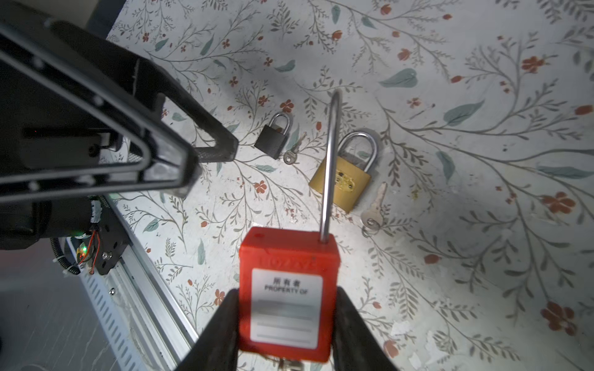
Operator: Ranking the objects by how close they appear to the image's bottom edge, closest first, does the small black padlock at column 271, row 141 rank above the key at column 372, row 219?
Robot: No.
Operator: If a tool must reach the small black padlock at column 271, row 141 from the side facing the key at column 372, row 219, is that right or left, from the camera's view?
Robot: Right.
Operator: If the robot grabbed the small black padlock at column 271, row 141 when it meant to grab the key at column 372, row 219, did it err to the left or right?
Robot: Left.
